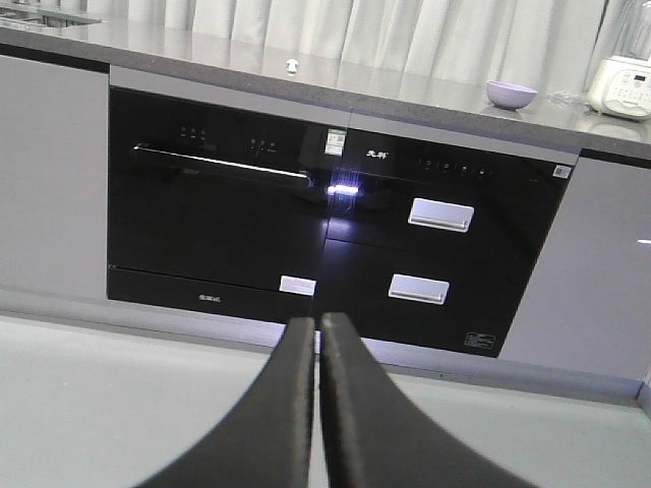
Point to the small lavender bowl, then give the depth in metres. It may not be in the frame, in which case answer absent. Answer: [511, 94], 1.30 m
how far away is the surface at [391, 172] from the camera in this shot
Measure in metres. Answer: 1.29 m
